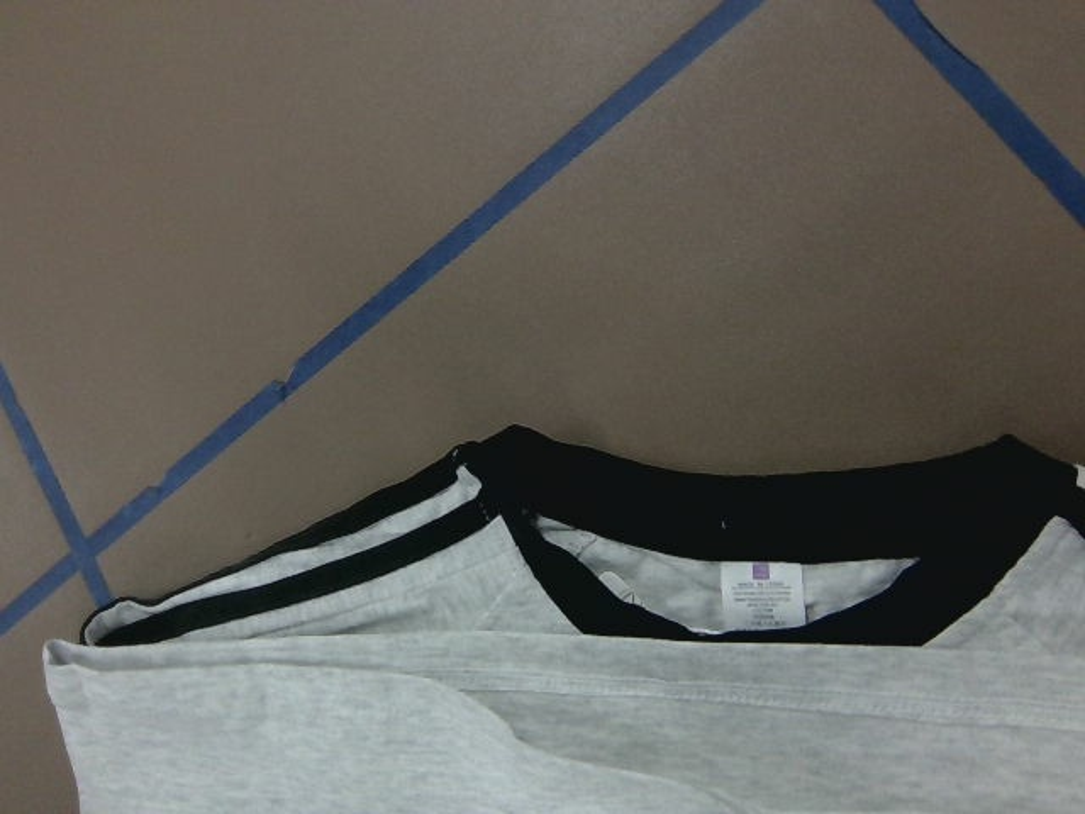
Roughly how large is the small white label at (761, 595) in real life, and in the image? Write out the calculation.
True size ≈ 2.5 cm
Edges: (723, 595), (802, 595)
Size in the image = 802 - 723 = 79 px
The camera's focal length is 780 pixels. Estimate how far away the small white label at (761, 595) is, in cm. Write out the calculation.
Distance from the camera = focal length · true size / size in the image = 780 · 2.5 / 79 = 24.7 cm
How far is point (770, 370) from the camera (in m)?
0.265
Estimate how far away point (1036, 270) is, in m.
0.242
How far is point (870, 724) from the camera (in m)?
0.245
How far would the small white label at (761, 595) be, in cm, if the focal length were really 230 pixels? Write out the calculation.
Distance from the camera = focal length · true size / size in the image = 230 · 2.5 / 79 = 7.3 cm
